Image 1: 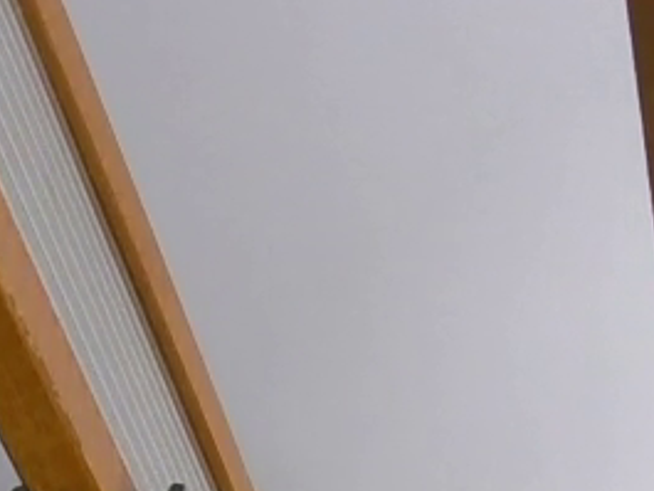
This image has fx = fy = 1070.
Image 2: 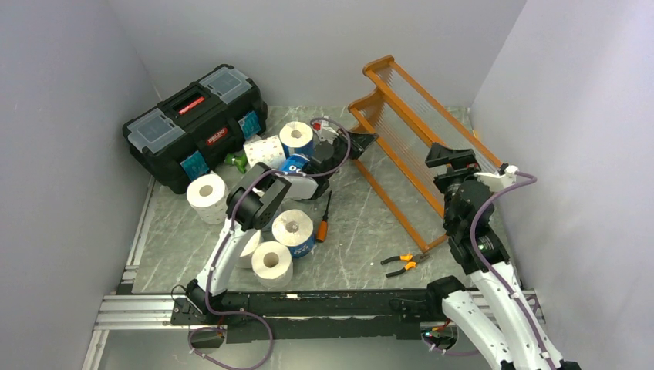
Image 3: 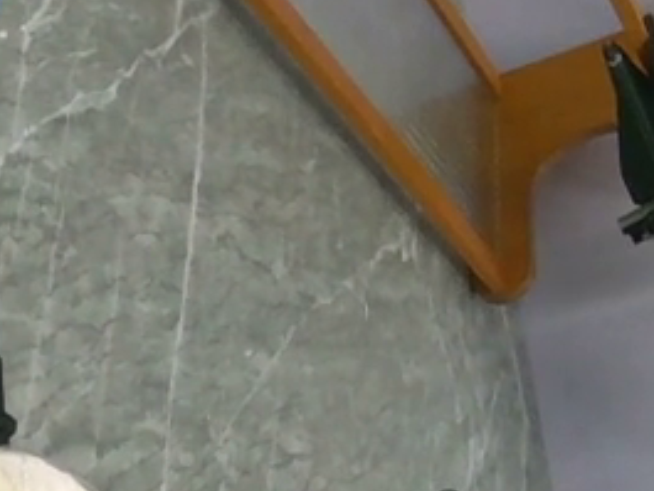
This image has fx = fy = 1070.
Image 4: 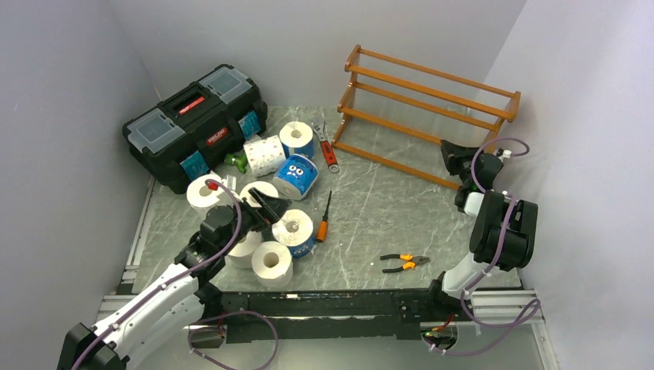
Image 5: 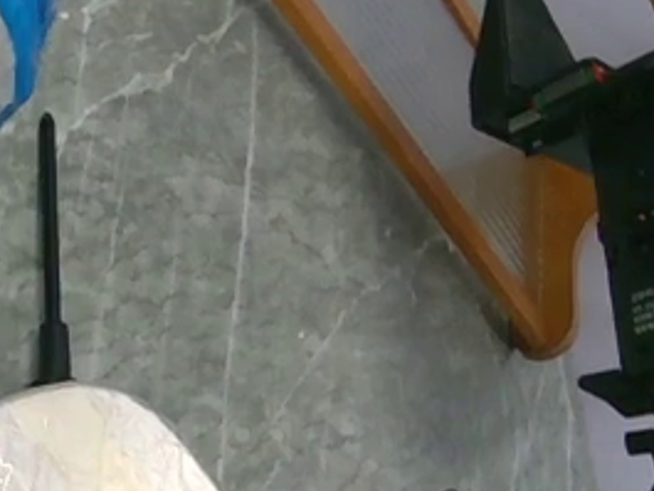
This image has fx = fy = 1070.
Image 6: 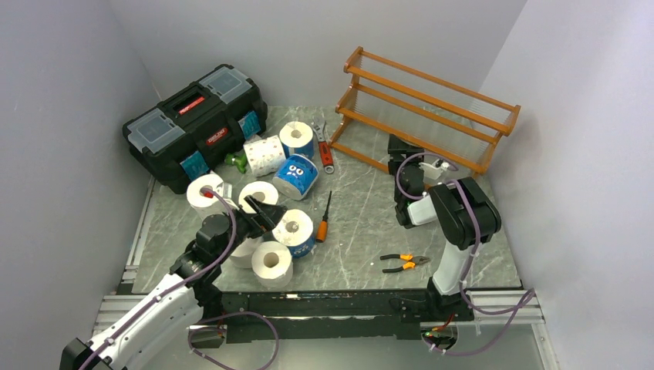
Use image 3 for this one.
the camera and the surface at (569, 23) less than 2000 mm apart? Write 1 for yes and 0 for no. 1
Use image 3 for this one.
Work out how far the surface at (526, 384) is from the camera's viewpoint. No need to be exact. 805 mm
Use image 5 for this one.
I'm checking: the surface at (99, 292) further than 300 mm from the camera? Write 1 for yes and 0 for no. 1
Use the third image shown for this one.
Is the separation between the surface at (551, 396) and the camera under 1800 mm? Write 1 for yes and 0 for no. 1
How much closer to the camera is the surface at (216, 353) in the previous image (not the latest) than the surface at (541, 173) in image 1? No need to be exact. 154 mm
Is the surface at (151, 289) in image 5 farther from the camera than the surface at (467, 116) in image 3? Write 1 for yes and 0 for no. 0
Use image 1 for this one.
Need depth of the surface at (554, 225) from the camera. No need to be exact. 577 mm
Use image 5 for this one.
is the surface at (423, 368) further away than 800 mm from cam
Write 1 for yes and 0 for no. 0
